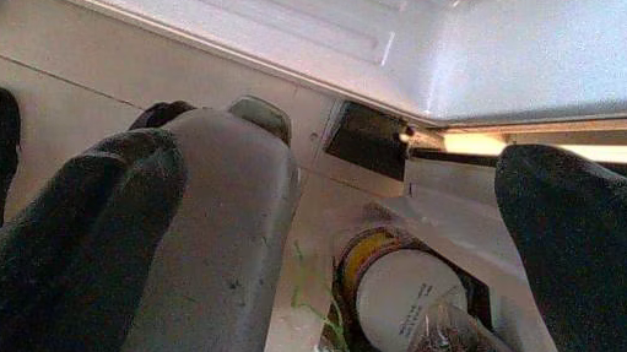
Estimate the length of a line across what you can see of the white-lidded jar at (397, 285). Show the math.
Real size ≈ 7.3 cm
Endpoints: (378, 258), (421, 319)
Size in the image = √((421 - 378)² + (319 - 258)²) = 75 px
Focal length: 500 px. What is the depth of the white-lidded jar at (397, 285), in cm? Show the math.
Depth = focal length · real size / size in the image = 500 · 7.3 / 75 = 48.7 cm
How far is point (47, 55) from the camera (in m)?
0.579
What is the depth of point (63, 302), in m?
0.061
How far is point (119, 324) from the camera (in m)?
0.076
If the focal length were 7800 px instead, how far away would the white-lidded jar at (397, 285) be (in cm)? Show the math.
Depth = focal length · real size / size in the image = 7800 · 7.3 / 75 = 759.2 cm
